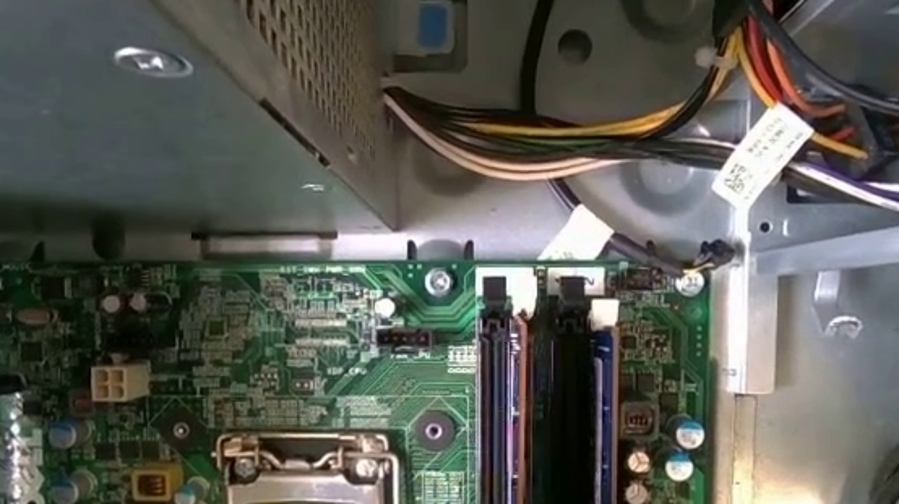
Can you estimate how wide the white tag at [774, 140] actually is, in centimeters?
1.2
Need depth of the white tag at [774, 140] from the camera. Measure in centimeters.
15.5
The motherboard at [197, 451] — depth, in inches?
7.5
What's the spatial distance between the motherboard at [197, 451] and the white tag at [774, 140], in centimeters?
17.9
